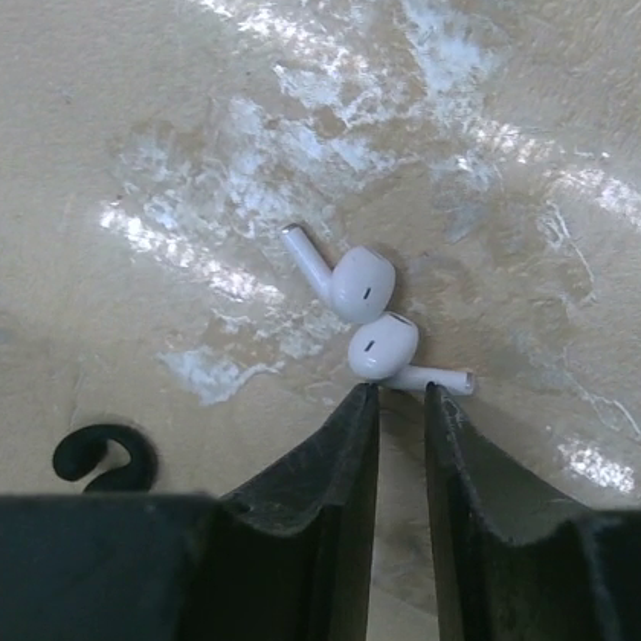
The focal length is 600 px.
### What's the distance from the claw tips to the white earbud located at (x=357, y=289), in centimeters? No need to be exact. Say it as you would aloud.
Three centimetres.

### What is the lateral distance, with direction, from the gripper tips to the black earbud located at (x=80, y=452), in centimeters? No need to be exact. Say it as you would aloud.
Left nine centimetres.

